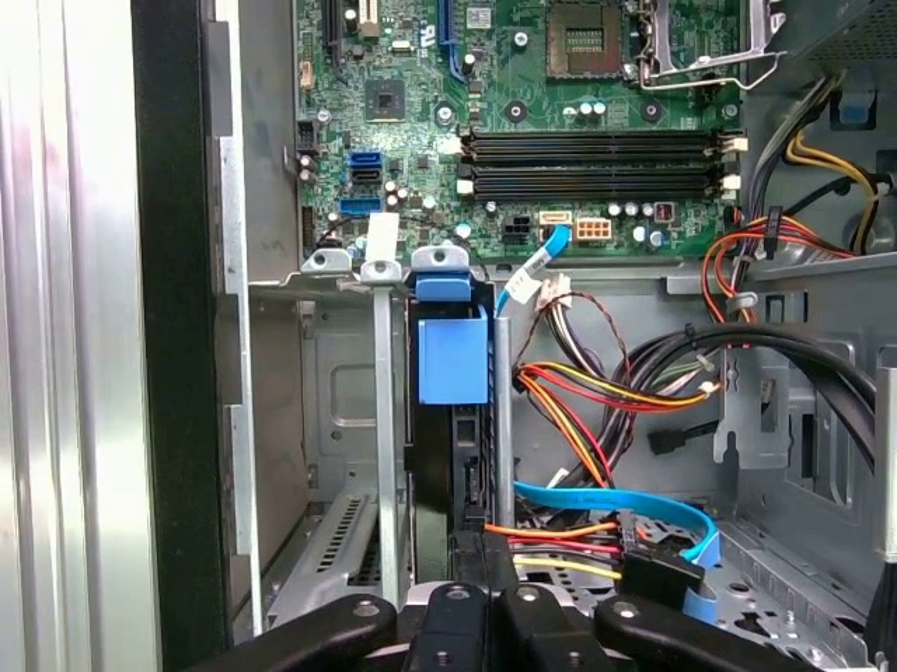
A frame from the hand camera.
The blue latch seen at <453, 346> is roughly 2.1 centimeters across.
